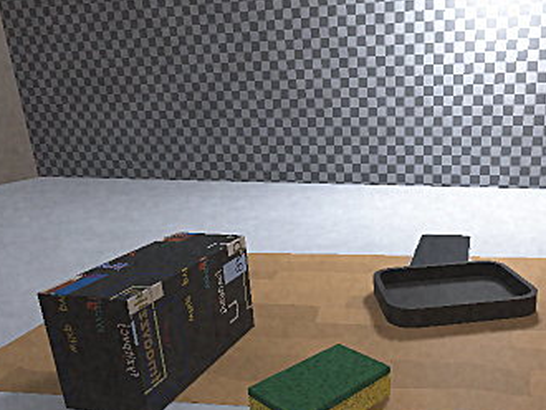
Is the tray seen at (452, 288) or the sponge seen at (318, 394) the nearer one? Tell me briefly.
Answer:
The sponge, by the look of it.
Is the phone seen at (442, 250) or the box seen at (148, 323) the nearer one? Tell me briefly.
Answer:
The box, by the look of it.
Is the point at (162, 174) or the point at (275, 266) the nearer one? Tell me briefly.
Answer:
The point at (275, 266), by the look of it.
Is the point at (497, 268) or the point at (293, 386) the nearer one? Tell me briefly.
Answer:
The point at (293, 386), by the look of it.
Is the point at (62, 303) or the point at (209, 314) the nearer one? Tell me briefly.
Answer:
The point at (62, 303), by the look of it.
